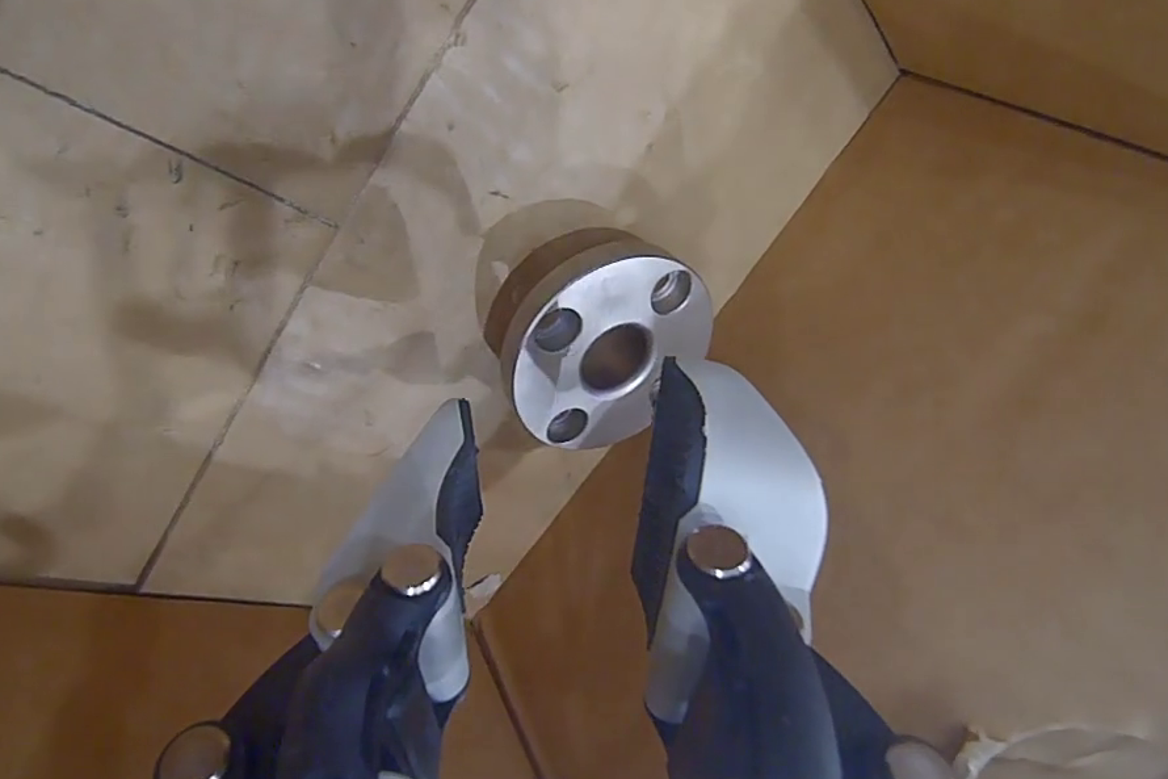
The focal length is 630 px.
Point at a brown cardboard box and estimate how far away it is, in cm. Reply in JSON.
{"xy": [1074, 340], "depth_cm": 12.6}
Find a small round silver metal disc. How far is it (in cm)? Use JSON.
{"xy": [603, 356], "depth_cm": 15.9}
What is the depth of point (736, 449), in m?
0.102
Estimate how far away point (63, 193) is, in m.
0.105
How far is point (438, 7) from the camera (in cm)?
11.4
